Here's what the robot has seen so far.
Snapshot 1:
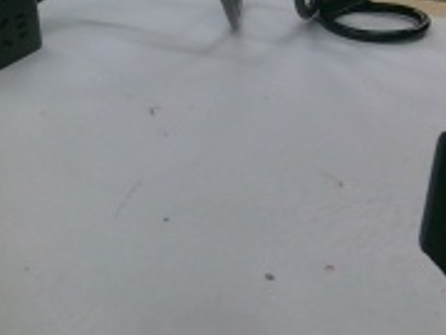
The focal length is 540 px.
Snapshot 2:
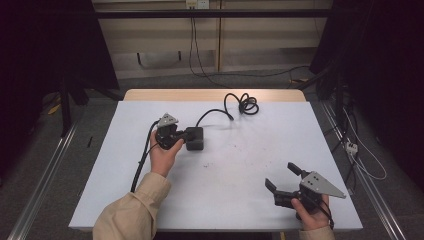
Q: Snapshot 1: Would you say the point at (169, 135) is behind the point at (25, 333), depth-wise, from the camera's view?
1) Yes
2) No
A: 1) Yes
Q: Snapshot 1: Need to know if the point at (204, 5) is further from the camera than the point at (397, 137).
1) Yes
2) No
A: 1) Yes
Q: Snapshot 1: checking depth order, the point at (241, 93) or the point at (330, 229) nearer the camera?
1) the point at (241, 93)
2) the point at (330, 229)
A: 2) the point at (330, 229)
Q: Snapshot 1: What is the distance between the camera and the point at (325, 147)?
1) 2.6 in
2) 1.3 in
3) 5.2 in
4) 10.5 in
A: 4) 10.5 in
